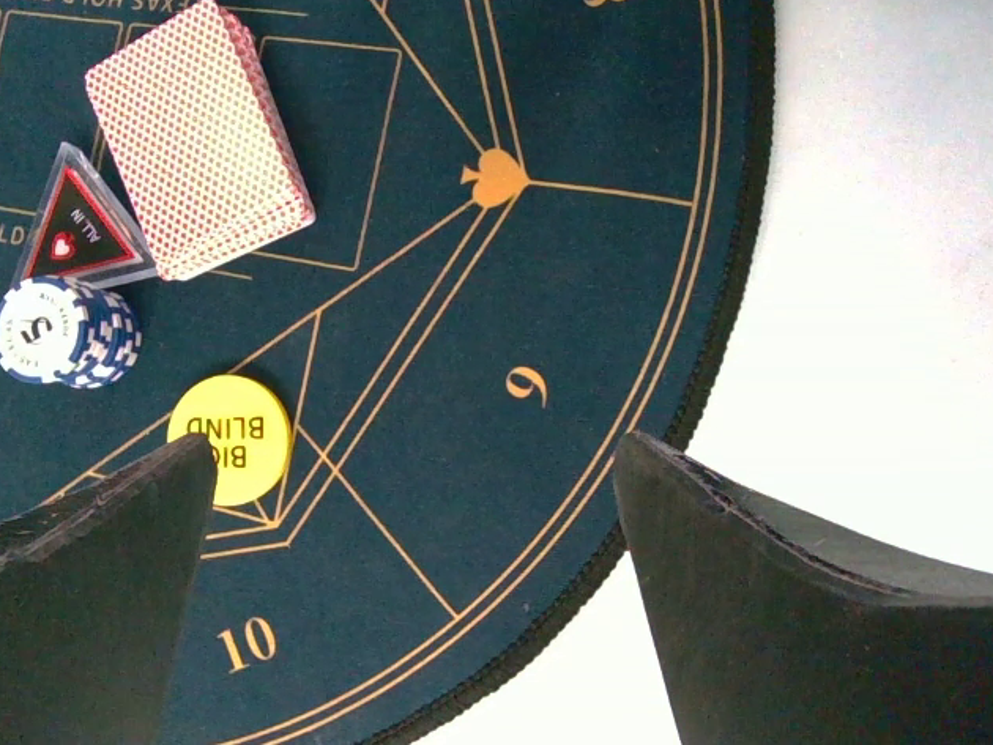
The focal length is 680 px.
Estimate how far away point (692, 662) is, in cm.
10.7
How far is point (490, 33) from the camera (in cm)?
25.7
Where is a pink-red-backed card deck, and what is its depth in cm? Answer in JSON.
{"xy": [178, 90], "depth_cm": 26.4}
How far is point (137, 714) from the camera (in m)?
0.110
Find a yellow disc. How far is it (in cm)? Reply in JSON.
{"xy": [229, 410], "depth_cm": 26.2}
